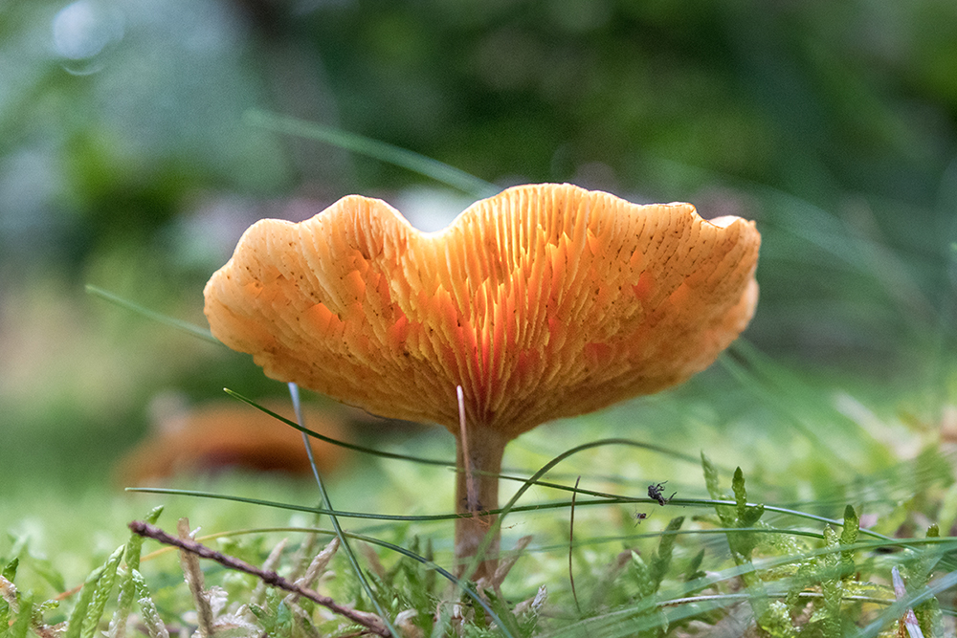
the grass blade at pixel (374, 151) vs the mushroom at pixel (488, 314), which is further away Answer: The grass blade is farther.
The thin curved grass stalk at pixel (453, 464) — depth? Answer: Looks like 0.091 m.
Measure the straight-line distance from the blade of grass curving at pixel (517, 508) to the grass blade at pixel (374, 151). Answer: That's roughly 0.061 m.
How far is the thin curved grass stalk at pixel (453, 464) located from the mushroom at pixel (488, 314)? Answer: Roughly 0.021 m.
